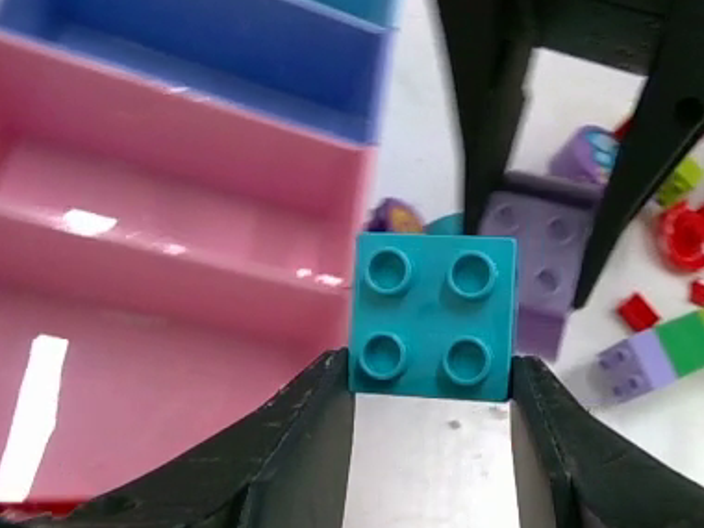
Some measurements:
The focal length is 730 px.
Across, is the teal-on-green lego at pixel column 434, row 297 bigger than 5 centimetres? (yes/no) No
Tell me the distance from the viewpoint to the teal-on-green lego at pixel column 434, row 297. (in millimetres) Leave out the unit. 134
